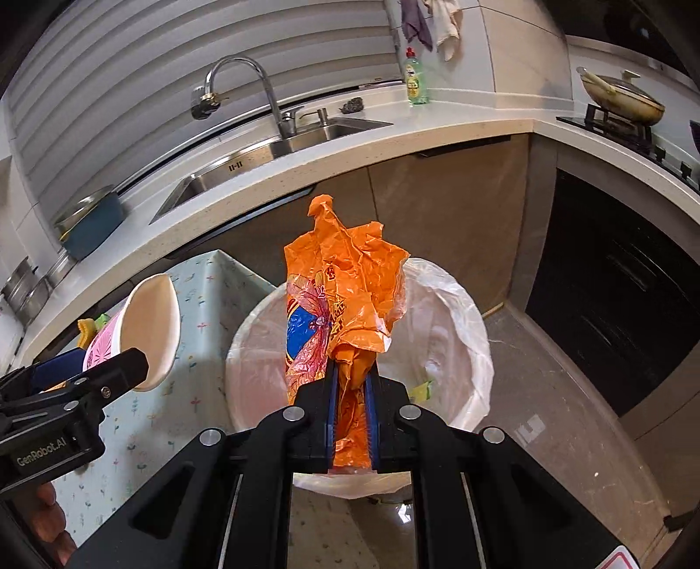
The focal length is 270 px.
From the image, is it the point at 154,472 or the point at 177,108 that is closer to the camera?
the point at 154,472

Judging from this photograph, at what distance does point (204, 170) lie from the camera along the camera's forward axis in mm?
746

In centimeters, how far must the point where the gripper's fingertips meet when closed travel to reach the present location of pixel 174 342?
11.8

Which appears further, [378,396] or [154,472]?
[154,472]

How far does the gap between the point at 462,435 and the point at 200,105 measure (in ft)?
2.543

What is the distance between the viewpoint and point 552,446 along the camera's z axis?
0.602m

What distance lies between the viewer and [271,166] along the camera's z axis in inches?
17.09

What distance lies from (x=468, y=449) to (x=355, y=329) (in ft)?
0.186

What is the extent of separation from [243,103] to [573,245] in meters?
1.160

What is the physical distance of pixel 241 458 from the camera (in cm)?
6.0

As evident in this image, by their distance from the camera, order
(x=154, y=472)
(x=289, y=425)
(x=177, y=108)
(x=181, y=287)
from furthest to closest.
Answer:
(x=177, y=108) > (x=181, y=287) > (x=154, y=472) > (x=289, y=425)

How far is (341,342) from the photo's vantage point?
97 millimetres

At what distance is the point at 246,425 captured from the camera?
0.204m

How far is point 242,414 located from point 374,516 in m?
0.712

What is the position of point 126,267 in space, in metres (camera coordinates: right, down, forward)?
(-0.406, -0.049, 0.363)

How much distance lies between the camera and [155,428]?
181mm

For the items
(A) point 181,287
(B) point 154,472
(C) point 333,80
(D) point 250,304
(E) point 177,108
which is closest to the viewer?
(B) point 154,472

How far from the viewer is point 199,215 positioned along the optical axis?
37.9cm

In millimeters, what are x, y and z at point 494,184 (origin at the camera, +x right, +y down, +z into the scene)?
(369, -283, 592)

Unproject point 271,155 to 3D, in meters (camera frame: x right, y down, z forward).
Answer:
(-0.262, -0.454, 0.781)

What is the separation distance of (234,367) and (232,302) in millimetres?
139

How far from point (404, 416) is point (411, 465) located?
15mm

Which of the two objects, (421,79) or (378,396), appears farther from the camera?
(421,79)

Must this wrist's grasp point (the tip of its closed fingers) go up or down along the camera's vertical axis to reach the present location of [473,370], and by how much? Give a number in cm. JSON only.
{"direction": "down", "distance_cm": 2.3}

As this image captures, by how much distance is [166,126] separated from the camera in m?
0.655

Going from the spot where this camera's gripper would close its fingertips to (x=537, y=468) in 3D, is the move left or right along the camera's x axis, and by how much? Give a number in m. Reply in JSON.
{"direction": "right", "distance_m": 0.046}

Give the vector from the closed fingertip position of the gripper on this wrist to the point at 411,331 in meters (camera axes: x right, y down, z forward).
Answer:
(0.076, 0.011, 0.211)
